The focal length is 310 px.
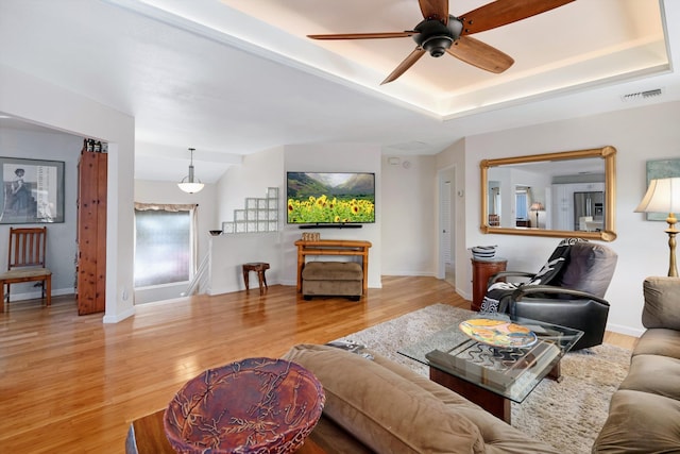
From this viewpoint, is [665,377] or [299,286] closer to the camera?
[665,377]

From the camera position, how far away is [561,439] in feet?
5.70

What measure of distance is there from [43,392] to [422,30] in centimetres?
352

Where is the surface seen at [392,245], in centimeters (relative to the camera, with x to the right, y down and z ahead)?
(109, 37, 645)

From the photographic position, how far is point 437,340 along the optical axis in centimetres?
211

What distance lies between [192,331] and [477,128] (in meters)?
4.30

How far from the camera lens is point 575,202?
363 centimetres

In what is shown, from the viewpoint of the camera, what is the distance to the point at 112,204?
11.8 feet

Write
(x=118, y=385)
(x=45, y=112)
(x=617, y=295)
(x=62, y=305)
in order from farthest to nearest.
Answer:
(x=62, y=305) > (x=617, y=295) > (x=45, y=112) > (x=118, y=385)

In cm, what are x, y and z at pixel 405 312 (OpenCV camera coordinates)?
(84, 109, 400)

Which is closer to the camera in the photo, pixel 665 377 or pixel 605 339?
pixel 665 377

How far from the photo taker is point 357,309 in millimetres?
4113

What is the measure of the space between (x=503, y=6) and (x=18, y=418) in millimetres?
3788

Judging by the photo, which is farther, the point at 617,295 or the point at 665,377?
the point at 617,295

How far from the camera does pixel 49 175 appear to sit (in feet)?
15.3

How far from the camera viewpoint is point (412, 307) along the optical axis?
165 inches

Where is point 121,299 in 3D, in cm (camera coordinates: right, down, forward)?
(-258, 86, 368)

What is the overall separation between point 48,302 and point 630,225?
7102mm

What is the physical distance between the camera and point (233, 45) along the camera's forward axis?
223 cm

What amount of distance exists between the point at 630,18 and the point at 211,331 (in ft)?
15.0

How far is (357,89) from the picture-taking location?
3027 mm

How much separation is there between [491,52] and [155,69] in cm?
269

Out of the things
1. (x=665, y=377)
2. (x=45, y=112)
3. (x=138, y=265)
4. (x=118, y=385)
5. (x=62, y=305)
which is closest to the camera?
(x=665, y=377)
